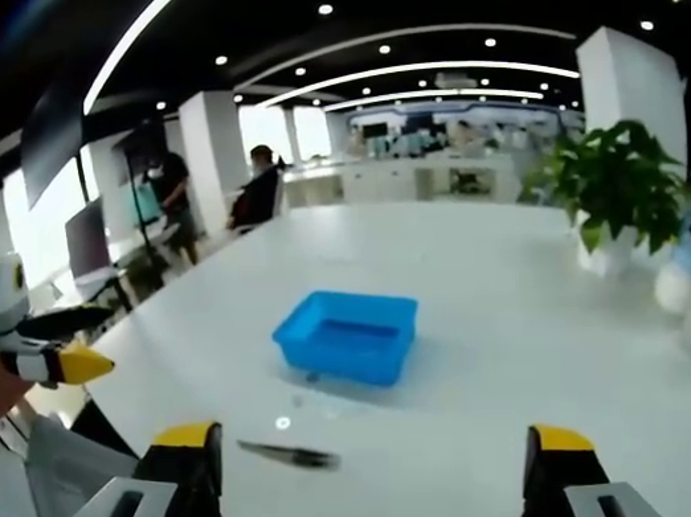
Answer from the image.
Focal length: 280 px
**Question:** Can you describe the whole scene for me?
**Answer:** A large white table fills the foreground of a bright office, with an open blue tray, a slim dark tool and a leafy plant on it. Yellow-tipped gripper parts show along the near edge and at the left. Behind the table are people, desks, white pillars and curved strip lights on a dark ceiling.

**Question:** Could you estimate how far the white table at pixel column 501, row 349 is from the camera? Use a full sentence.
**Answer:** The white table at pixel column 501, row 349 is at a depth of 31.7 centimetres.

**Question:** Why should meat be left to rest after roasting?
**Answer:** Resting lets the juices settle back through the meat, so less runs out when it is carved.

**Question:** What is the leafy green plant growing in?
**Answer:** A white pot

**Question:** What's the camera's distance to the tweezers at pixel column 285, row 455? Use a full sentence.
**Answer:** The camera depth at the tweezers at pixel column 285, row 455 is 23.5 centimetres.

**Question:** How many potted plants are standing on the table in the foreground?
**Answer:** There is one potted plant on the table.

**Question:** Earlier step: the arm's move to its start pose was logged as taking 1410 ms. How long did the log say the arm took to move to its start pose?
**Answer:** The log said the move took 1410 ms.

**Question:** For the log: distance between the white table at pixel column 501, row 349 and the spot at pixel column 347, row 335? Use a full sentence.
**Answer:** The vector from the white table at pixel column 501, row 349 to the spot at pixel column 347, row 335 has a length of 22.1 centimetres.

